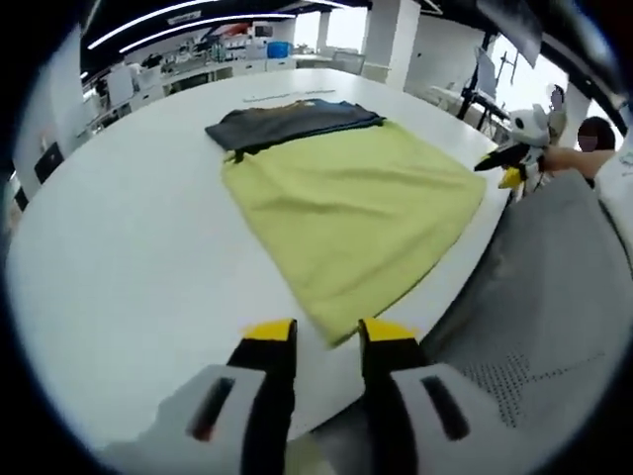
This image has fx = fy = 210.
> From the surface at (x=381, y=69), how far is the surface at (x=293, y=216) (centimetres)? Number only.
405.1
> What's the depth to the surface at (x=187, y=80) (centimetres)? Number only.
186.1
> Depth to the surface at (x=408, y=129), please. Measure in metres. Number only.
0.396
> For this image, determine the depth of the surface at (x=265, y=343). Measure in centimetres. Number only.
8.4
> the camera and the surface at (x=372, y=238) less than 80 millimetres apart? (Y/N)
N
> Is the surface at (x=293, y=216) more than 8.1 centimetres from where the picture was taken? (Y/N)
Y
